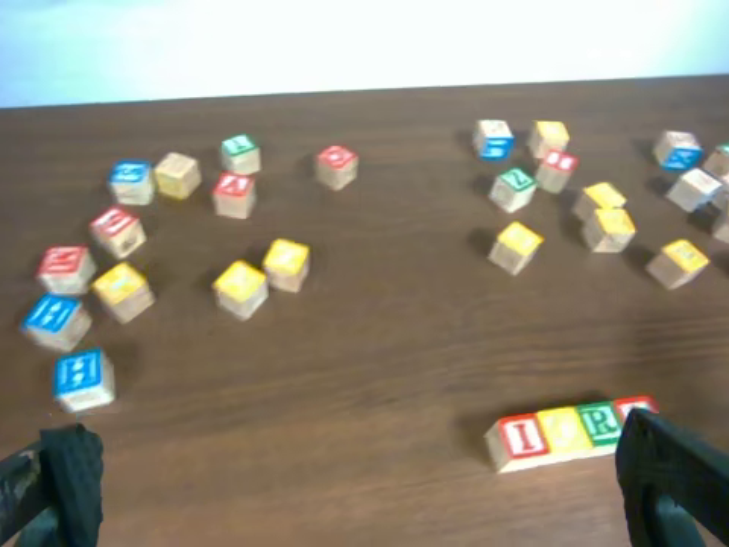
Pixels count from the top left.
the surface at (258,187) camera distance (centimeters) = 51.8
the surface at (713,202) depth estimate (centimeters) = 55.9
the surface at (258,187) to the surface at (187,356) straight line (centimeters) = 20.5
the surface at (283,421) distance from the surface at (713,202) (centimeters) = 52.2
